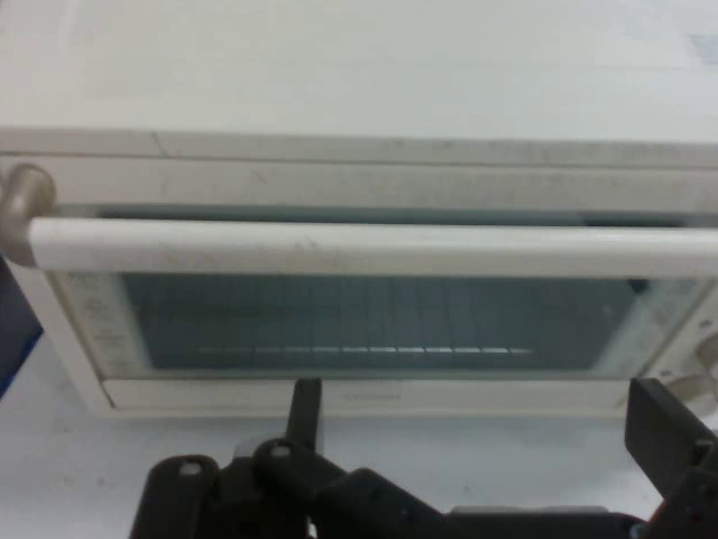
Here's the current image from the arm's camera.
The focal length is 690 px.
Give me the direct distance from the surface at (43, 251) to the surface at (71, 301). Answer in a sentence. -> The real-world distance between the surface at (43, 251) and the surface at (71, 301) is approximately 13.5 cm.
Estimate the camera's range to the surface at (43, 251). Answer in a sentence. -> Relative to the camera, the surface at (43, 251) sits at a depth of 29.5 cm.
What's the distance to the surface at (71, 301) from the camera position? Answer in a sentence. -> The surface at (71, 301) appears at a camera distance of 42.1 cm.
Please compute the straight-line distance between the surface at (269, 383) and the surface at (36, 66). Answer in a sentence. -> In the real scene, the surface at (269, 383) and the surface at (36, 66) are separated by 25.7 cm, point to point.
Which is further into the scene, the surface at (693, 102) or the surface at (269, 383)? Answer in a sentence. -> Of the surface at (693, 102) and the surface at (269, 383), the one farther from the camera is the surface at (269, 383).
